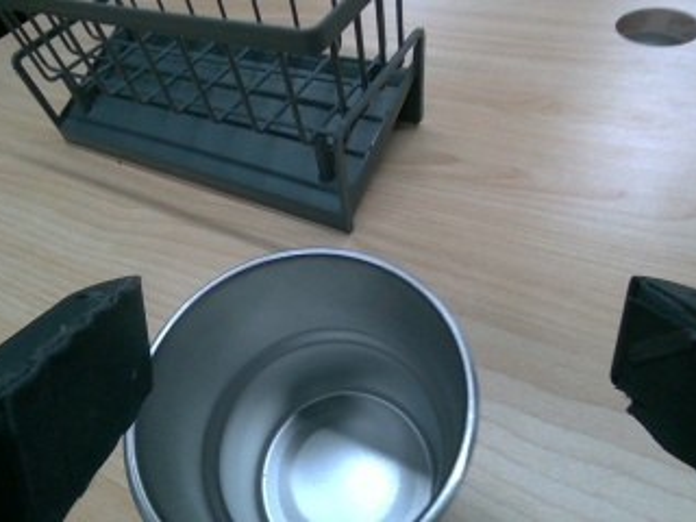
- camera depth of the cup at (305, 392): 16.7 cm
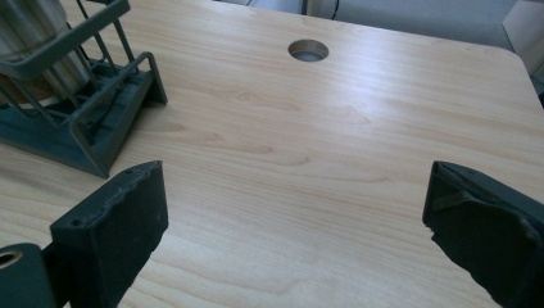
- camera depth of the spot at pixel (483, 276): 6.7 cm
